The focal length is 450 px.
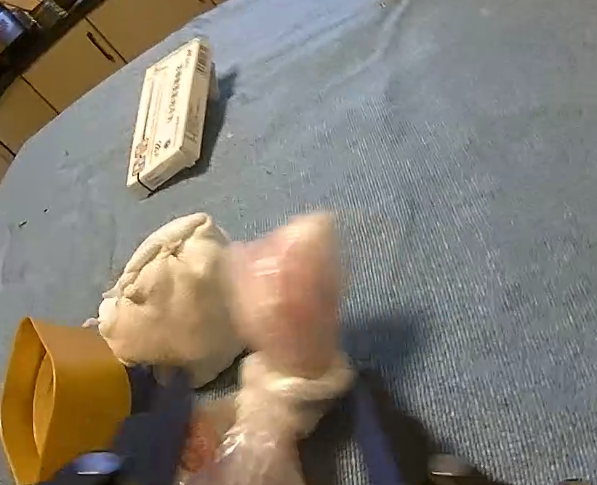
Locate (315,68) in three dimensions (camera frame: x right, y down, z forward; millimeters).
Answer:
(12, -106, 258)

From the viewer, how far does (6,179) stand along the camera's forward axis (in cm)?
49.1

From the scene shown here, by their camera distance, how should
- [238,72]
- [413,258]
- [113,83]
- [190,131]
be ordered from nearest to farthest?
[413,258]
[190,131]
[238,72]
[113,83]

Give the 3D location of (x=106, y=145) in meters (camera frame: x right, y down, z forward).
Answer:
(-0.165, -0.086, 0.355)

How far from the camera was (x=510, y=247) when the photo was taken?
0.439ft

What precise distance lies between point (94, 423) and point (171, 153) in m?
0.151

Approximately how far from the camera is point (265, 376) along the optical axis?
10.6cm

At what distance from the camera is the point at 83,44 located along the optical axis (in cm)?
127.4

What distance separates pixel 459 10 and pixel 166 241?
0.715 feet

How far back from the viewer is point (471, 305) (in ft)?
0.424

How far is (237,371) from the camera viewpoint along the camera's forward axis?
152 millimetres

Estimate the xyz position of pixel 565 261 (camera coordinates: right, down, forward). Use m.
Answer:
(0.084, 0.005, 0.121)

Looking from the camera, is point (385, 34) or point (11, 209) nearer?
point (385, 34)

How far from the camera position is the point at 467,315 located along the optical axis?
128 millimetres

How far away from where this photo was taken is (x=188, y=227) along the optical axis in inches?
5.60

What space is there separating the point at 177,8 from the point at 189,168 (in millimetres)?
1248

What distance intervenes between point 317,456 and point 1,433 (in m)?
0.142

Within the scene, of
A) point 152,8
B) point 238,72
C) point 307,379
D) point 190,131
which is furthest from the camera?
point 152,8

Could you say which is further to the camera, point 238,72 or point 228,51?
point 228,51

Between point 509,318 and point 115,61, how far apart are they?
1.541 meters

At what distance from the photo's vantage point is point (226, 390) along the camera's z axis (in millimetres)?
149

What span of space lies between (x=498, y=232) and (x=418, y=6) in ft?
0.615

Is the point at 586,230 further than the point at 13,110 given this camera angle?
No
